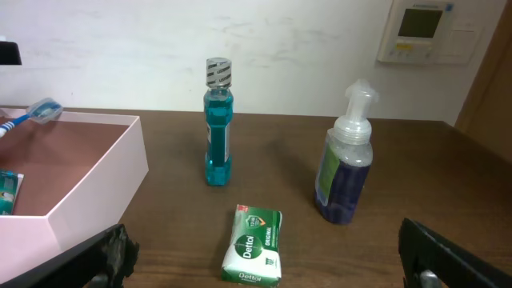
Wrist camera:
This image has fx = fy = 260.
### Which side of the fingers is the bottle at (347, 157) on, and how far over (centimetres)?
10.5 cm to the right to line up with the bottle at (347, 157).

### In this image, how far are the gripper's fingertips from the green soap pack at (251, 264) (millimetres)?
My estimate: 168 mm.

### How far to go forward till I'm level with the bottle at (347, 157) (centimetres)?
About 19.0 cm, forward only.

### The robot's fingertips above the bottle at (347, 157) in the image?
No.

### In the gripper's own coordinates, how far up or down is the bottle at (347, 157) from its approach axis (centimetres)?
The TCP, moving up or down in the gripper's own frame to center on the bottle at (347, 157), needs to go 6.6 cm down.

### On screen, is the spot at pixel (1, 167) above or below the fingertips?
In the photo, the spot at pixel (1, 167) is above the fingertips.

